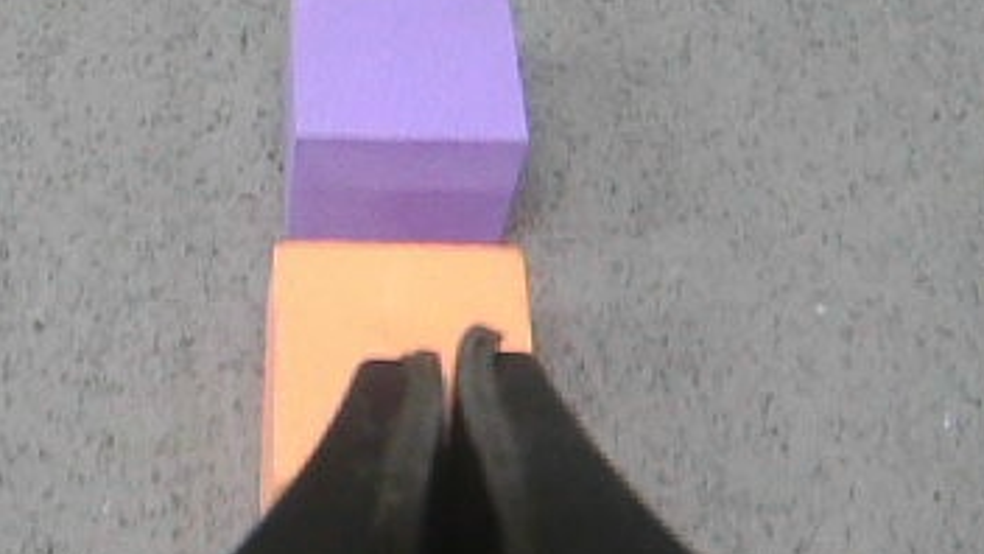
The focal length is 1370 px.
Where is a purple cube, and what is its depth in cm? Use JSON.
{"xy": [406, 121], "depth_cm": 35.0}
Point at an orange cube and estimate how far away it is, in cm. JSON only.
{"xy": [350, 303], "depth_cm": 31.5}
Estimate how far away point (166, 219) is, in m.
0.394
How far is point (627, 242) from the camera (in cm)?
41.0
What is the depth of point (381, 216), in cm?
37.4
